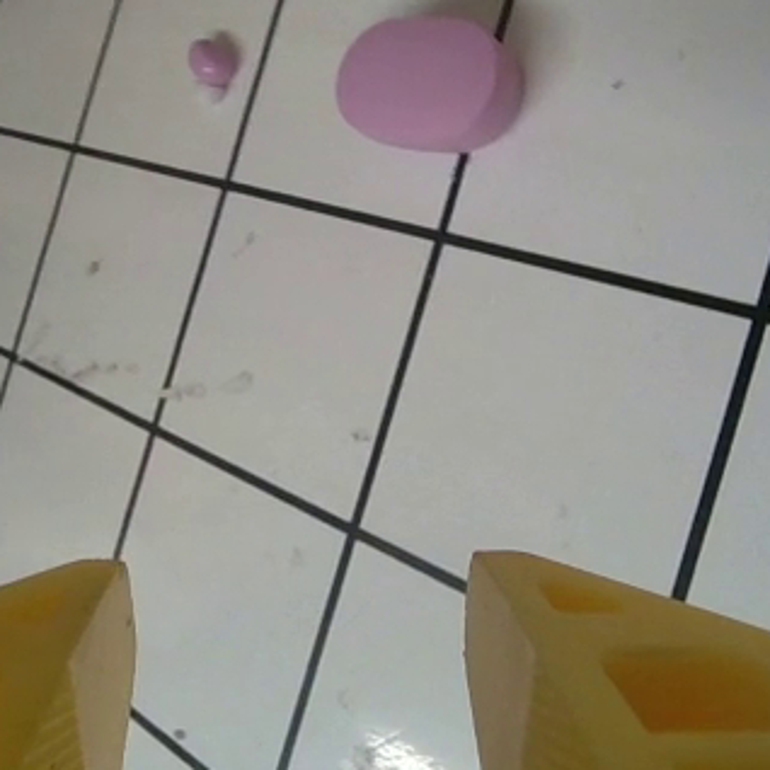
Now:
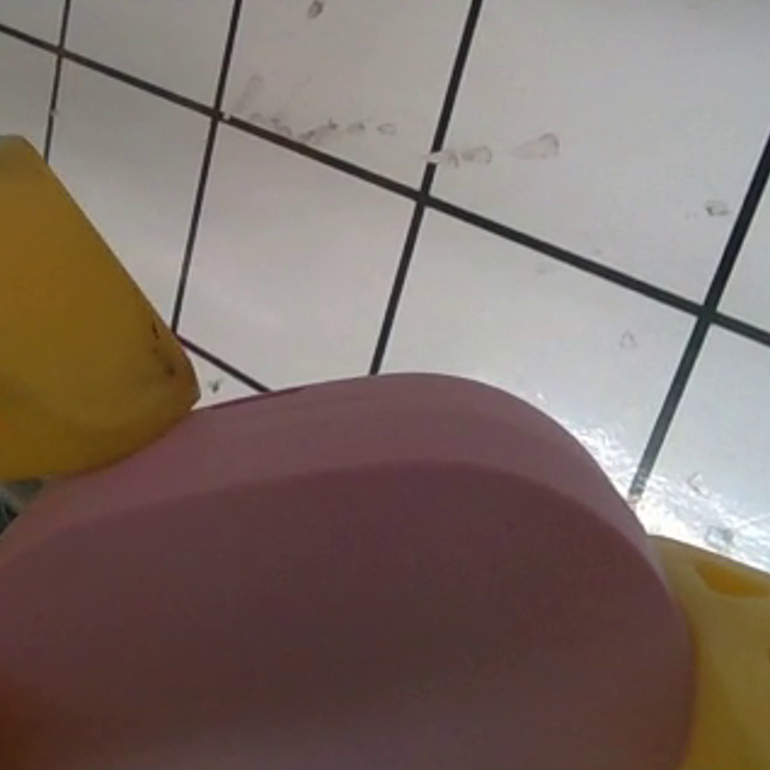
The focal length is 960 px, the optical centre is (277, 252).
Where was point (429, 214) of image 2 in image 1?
[158, 443]
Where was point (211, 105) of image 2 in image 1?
[10, 348]
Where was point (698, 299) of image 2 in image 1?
[347, 516]
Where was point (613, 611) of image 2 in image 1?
on the gripper
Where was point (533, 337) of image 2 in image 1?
[227, 557]
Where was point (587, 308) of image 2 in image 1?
[267, 528]
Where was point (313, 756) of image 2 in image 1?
out of view
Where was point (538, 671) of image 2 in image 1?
on the gripper
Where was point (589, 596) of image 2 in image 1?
on the gripper
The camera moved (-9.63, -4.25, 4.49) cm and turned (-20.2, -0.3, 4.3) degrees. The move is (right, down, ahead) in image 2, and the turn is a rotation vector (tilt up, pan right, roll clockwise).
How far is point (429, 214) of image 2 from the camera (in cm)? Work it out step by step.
Same point in image 1: (158, 443)
Lens distortion: small
Without the rotation = (158, 443) rotated by (20.2, 0.3, -4.3) degrees = (166, 109)
Shift in x = 166 − 429 = -263 px
Pixels from centre = 166 − 277 = -111 px
Depth = (focal length × move right − pixels from centre × move ahead) ÷ shift = (960 × (-9.63) − (-111) × 4.49) ÷ (-263) = (-9244.8 − (-498.39)) ÷ (-263) = -8746.41 ÷ (-263) = 33.3 cm
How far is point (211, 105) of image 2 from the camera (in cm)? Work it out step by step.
Same point in image 1: (10, 348)
Lens distortion: small
Without the rotation = (10, 348) rotated by (20.2, 0.3, -4.3) degrees = (4, 25)
Shift in x = 4 − 211 = -207 px
Pixels from centre = 4 − 277 = -273 px
Depth = (focal length × move right − pixels from centre × move ahead) ÷ shift = (960 × (-9.63) − (-273) × 4.49) ÷ (-207) = (-9244.8 − (-1225.77)) ÷ (-207) = -8019.03 ÷ (-207) = 38.7 cm
